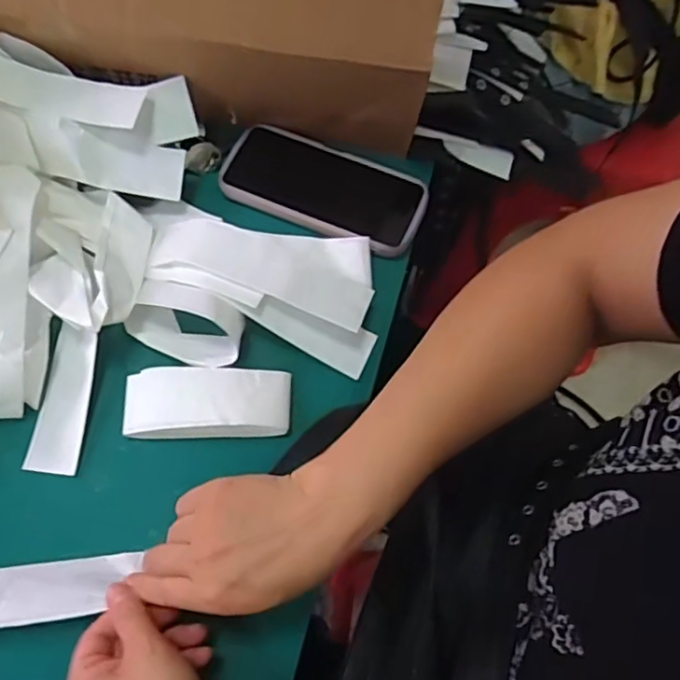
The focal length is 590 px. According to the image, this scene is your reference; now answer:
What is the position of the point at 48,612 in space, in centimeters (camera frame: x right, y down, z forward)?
(-18.0, 16.8, 32.2)

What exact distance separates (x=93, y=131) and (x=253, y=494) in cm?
33.5

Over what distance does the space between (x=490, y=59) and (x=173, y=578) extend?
55.5cm

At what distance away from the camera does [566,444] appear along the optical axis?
0.54m

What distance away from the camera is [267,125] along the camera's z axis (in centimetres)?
55.5

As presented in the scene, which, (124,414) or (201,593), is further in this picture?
(124,414)

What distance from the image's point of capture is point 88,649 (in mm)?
296

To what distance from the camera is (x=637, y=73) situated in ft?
2.76

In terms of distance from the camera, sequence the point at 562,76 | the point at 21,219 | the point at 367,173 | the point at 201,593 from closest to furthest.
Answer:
the point at 201,593 → the point at 21,219 → the point at 367,173 → the point at 562,76

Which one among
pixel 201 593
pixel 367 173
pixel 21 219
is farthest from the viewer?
pixel 367 173

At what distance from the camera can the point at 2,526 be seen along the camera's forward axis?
14.33 inches

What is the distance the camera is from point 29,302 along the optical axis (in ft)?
1.34

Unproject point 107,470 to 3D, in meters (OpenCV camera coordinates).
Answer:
(-0.165, 0.093, 0.390)

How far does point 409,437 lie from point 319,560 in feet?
0.28

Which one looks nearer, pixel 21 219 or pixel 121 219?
pixel 21 219

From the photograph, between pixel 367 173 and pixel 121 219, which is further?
pixel 367 173

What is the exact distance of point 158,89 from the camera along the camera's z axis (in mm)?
505

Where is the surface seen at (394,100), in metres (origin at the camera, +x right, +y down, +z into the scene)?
(0.038, -0.183, 0.506)

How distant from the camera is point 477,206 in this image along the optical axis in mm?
954

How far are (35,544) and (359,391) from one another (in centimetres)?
25.3

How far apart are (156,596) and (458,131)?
472 millimetres

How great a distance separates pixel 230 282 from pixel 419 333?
77.0 centimetres

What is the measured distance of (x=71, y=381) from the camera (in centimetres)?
41.2
